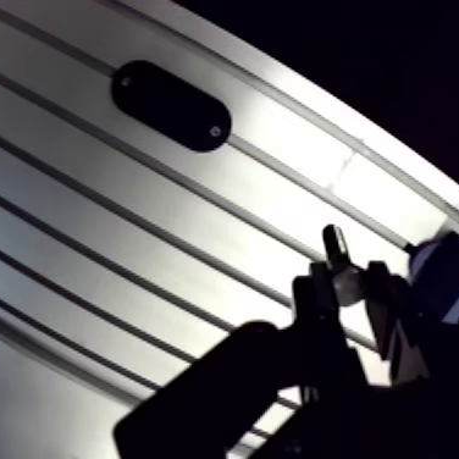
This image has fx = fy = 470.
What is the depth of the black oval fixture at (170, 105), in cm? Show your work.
Actual size ≈ 4.3 cm
Endpoints: (157, 130), (184, 82)
Size in the image = √((184 − 157)² + (130 − 82)²) = 55 px
Depth = focal length × actual size ÷ size in the image = 470 × 4.3 ÷ 55 = 36.7 cm
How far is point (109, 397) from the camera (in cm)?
43.4
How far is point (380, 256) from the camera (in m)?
0.414
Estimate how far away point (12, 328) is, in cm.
41.6
